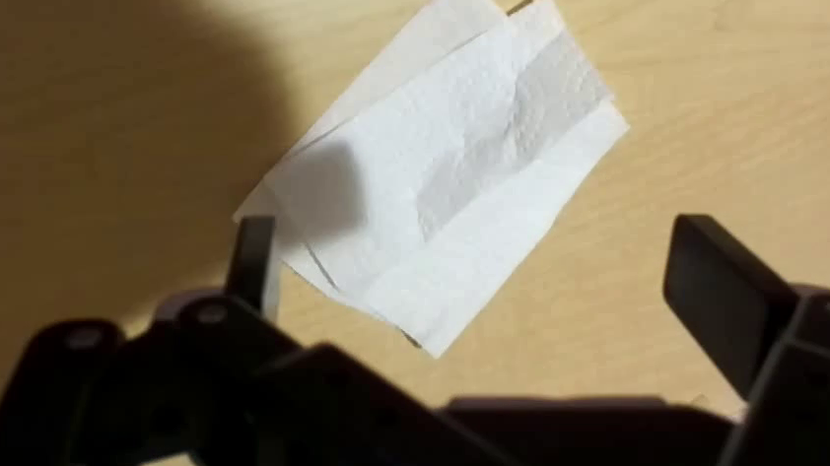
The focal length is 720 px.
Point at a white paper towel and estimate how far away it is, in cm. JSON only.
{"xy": [419, 189], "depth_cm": 34.3}
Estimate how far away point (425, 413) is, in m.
0.084
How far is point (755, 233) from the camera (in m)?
0.408
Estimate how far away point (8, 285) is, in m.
0.310
